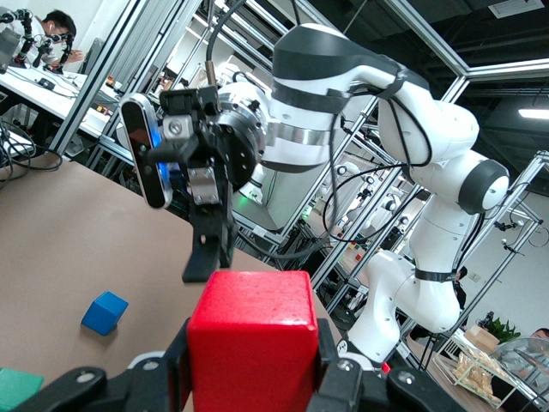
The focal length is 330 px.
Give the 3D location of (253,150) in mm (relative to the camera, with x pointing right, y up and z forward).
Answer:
(-25, 62, 352)

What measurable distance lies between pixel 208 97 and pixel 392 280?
0.71m

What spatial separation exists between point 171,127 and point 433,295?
665mm

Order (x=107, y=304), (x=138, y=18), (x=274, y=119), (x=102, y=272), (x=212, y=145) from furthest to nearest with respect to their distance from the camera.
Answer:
(x=138, y=18) → (x=102, y=272) → (x=107, y=304) → (x=274, y=119) → (x=212, y=145)

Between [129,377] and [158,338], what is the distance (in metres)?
0.61

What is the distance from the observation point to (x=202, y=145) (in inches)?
11.44

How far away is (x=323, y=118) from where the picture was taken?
1.425ft

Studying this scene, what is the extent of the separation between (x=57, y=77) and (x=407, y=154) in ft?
7.38

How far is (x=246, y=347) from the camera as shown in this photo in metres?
0.12

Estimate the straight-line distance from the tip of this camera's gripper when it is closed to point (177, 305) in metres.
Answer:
0.69

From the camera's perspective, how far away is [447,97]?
55.21 inches

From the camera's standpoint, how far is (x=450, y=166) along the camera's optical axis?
0.58m

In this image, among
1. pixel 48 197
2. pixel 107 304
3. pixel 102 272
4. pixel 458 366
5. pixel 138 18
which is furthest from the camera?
pixel 458 366

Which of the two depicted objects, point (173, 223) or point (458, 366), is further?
point (458, 366)

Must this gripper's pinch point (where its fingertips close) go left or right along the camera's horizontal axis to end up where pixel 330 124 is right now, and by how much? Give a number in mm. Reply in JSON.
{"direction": "right", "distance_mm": 82}

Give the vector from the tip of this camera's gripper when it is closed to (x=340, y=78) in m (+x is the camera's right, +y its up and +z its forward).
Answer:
(0.088, 0.224, 0.244)

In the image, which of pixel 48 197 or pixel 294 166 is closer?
pixel 294 166

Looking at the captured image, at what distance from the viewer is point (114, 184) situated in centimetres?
116.2

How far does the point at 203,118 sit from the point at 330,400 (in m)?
0.26

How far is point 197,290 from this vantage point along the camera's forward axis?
2.956 feet

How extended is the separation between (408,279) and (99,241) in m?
0.76

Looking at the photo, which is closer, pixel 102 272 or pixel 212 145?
pixel 212 145

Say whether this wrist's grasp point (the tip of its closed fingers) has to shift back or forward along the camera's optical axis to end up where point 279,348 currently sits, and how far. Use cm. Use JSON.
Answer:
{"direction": "back", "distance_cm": 4.2}

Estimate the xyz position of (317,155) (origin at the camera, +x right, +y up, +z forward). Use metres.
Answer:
(0.056, 0.074, 0.459)

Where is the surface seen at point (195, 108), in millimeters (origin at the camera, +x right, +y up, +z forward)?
(-70, 87, 284)

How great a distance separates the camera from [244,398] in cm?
12.7

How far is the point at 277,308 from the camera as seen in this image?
130 mm
